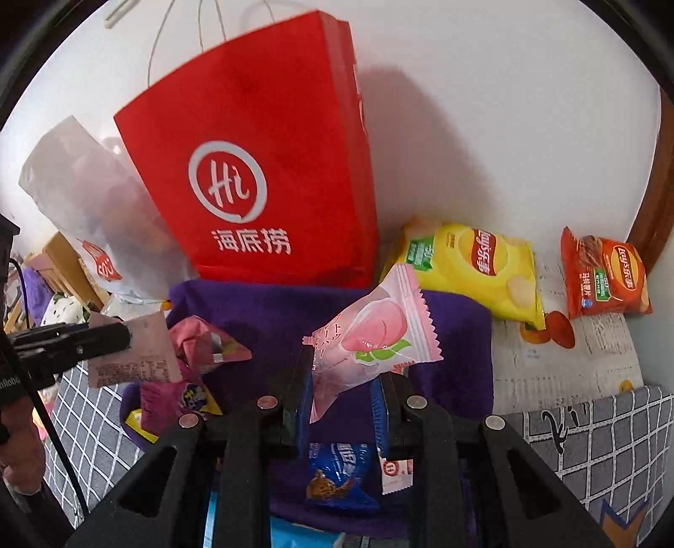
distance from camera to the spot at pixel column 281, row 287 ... 10.6 inches
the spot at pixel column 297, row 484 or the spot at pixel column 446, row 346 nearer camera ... the spot at pixel column 297, row 484
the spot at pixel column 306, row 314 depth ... 10.6 inches
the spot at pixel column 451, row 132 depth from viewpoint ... 8.9 inches
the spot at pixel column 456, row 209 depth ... 11.5 inches
